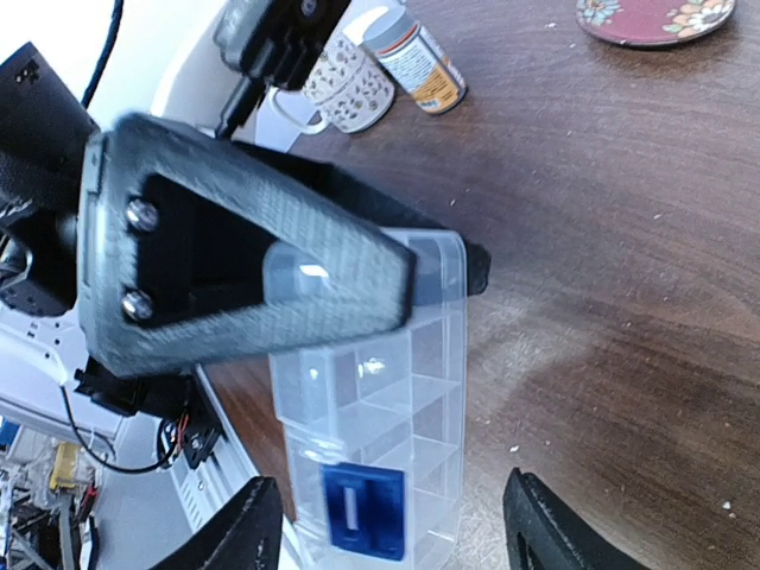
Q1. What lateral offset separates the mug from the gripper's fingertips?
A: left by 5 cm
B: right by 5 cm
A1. A

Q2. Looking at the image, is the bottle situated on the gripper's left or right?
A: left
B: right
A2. B

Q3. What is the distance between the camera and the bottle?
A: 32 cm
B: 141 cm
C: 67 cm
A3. A

